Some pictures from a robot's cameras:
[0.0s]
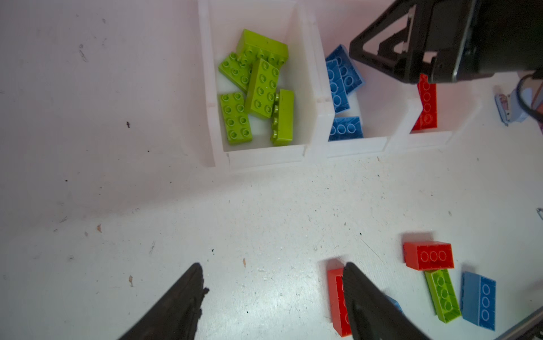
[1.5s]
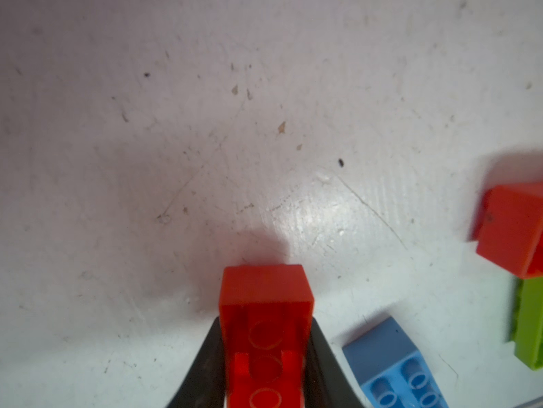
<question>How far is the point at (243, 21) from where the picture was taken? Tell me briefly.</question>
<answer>Around 2.9 inches.</answer>
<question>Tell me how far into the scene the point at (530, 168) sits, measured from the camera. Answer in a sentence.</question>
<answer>The depth is 4.3 inches.</answer>
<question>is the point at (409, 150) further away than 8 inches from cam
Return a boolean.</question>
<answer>False</answer>
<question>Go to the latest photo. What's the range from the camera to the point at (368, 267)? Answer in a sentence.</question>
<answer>That's 4.4 inches.</answer>
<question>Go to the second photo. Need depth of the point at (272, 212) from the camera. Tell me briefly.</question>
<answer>Approximately 3.7 inches.</answer>
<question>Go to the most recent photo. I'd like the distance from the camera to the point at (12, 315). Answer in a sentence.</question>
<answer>It's 3.5 inches away.</answer>
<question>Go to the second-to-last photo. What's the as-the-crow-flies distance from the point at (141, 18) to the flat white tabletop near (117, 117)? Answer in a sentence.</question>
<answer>It comes to 5.4 inches.</answer>
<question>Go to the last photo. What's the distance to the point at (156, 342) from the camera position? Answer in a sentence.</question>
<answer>It's roughly 4.1 inches from the lens.</answer>
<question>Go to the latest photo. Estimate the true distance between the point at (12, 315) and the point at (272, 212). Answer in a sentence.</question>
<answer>It's about 4.4 inches.</answer>
